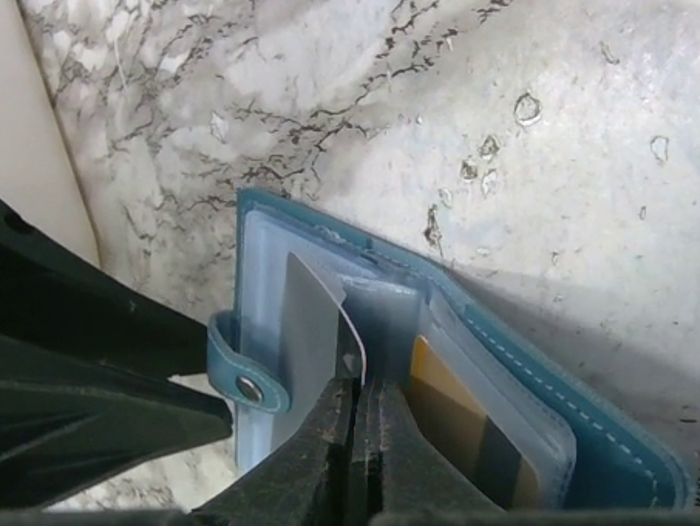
What depth does the camera see the pocket near column 380, row 313 at?
Approximately 15.2 centimeters
What depth would a depth sensor at the camera report for the point at column 118, row 209?
Approximately 30.2 centimeters
What's the camera's distance to the point at column 317, row 334?
Approximately 17.0 centimeters
Work out how far the point at column 410, row 314 is from the camera's viewpoint.
Approximately 14.7 centimeters
The point at column 662, row 239 and the point at column 11, row 75: which of them is farther from the lens?
The point at column 11, row 75
